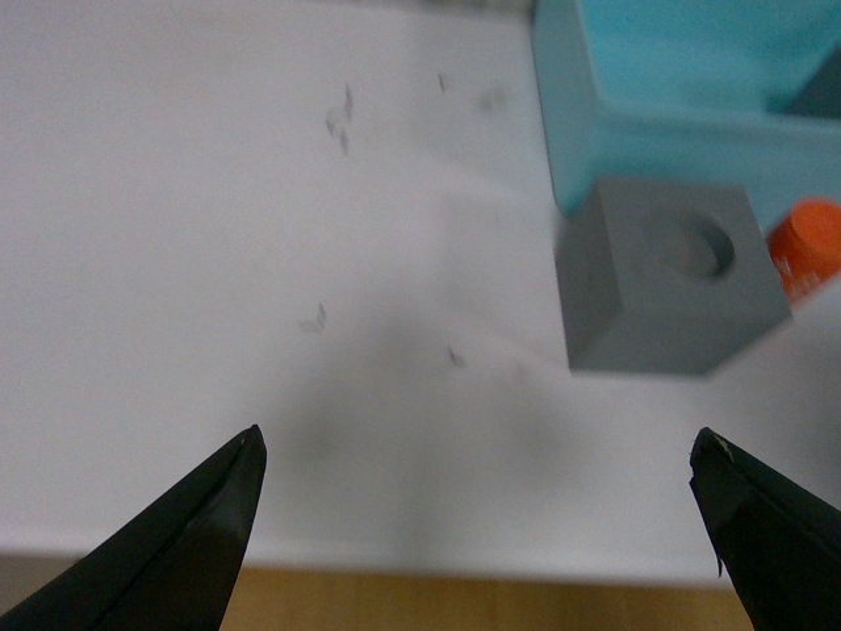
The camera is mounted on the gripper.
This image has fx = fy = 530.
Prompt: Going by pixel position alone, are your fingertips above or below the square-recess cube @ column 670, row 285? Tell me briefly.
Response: The fingertips appear below the square-recess cube @ column 670, row 285 in the photo.

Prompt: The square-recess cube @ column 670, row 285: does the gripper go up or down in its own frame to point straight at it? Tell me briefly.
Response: Go down.

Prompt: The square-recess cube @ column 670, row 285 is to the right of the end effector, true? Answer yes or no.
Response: Yes

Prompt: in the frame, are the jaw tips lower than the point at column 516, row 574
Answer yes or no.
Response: No.

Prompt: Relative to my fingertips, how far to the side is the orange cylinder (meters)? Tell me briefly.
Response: It's 0.204 metres to the right.

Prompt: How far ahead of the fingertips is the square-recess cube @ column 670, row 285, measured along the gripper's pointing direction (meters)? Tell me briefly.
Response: Approximately 0.162 metres.

